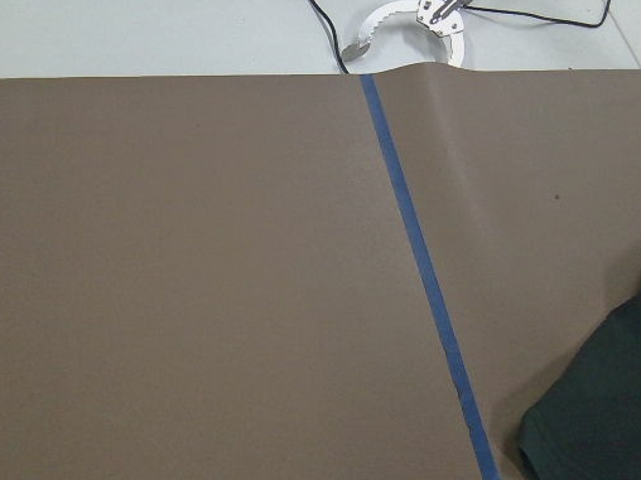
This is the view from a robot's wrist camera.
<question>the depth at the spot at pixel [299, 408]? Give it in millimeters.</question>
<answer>Roughly 320 millimeters.</answer>
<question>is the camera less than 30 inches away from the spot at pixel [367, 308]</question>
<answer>Yes</answer>
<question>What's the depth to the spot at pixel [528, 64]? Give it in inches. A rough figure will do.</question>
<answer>The camera is 26 inches from the spot at pixel [528, 64].</answer>
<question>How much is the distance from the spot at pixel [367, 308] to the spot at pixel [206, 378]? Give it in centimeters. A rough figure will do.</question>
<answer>About 10 centimeters.</answer>
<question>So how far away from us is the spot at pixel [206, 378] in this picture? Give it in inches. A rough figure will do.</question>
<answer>About 12 inches from the camera.</answer>
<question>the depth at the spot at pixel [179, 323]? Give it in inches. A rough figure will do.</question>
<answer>Roughly 13 inches from the viewpoint.</answer>
